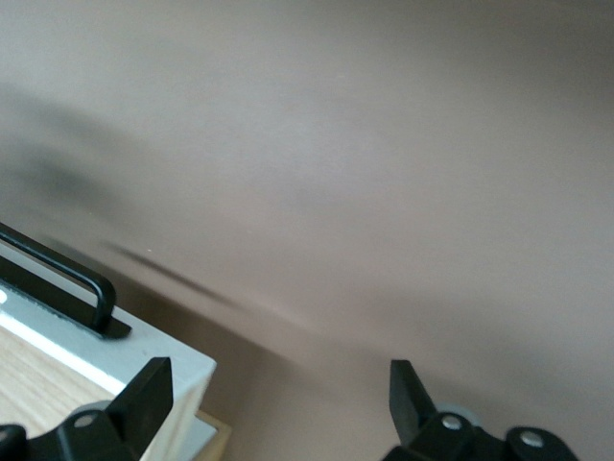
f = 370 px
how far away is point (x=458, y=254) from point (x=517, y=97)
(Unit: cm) Roughly 15.2 cm.
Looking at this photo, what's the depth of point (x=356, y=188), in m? Roughly 0.370 m.
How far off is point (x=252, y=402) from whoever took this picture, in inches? Roughly 16.0 in.
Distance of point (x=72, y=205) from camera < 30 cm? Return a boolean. False
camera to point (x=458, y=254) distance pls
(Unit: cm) Roughly 35.0 cm.
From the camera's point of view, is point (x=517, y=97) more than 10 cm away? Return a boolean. True
